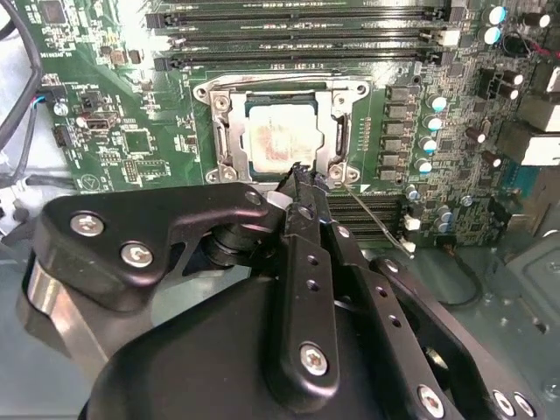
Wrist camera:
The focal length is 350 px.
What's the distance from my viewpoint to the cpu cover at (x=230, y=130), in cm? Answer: Approximately 20.9cm
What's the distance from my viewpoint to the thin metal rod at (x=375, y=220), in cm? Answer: Approximately 24.7cm
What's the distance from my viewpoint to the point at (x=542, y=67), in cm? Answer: Approximately 19.1cm
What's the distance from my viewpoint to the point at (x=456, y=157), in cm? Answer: Approximately 22.5cm
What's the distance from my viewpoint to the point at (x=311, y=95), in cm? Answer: Approximately 20.2cm
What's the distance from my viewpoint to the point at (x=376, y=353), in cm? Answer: Approximately 7.5cm
